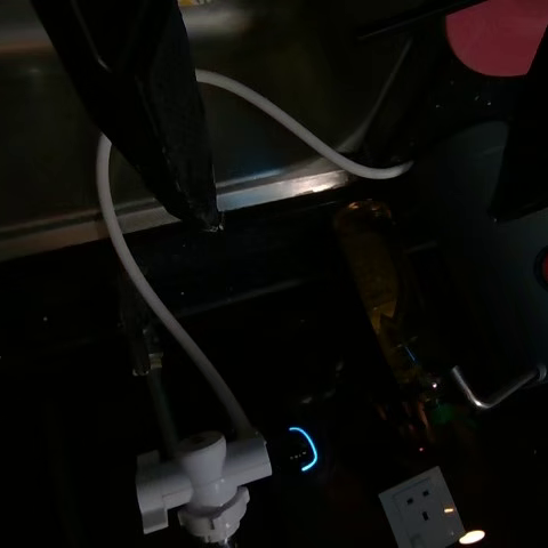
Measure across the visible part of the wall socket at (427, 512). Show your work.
Physical size ≈ 7.7 cm
Opposite edges: (391, 527), (452, 502)
Size in pixels = sqrt((452 - 391)^2 + (527 - 502)^2) = 66 px
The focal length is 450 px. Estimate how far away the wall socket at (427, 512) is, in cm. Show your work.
Depth = focal length * physical size / size in pixels = 450 * 7.7 / 66 = 52.5 cm
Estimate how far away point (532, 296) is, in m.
0.389
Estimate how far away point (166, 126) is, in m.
0.075
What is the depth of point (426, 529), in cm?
49.8
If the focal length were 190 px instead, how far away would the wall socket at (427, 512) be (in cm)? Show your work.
Depth = focal length * physical size / size in pixels = 190 * 7.7 / 66 = 22.2 cm
